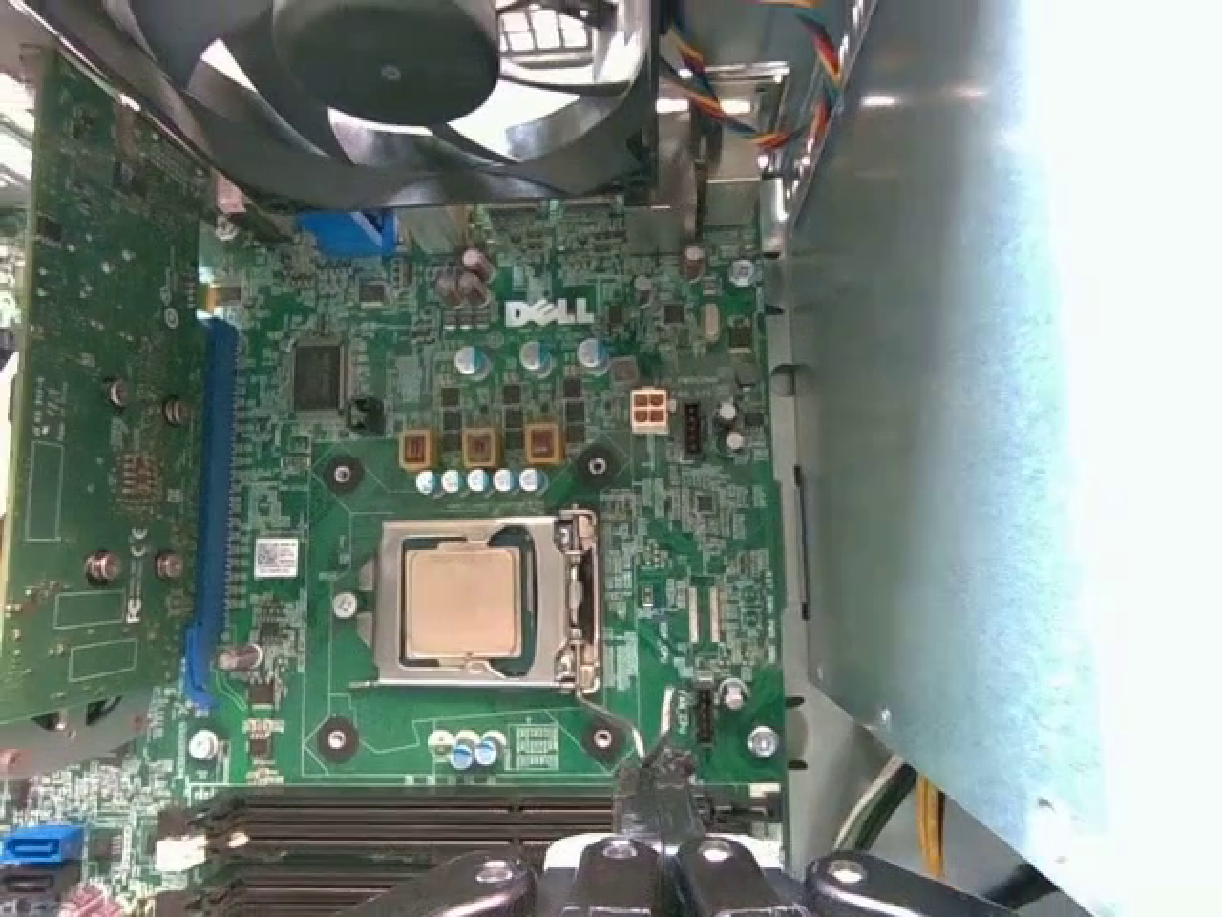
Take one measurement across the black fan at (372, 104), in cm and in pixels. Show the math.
True span ≈ 9.3 cm
Opposite edges: (151, 104), (652, 104)
Span in the image = 652 - 151 = 501 px
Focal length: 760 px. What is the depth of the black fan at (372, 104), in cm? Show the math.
Depth = focal length × true span / span in the image = 760 × 9.3 / 501 = 14.1 cm
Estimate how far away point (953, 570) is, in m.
0.105
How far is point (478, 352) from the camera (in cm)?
21.6
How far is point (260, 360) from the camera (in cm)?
22.8
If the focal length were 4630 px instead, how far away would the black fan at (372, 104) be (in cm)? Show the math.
Depth = focal length × true span / span in the image = 4630 × 9.3 / 501 = 85.9 cm
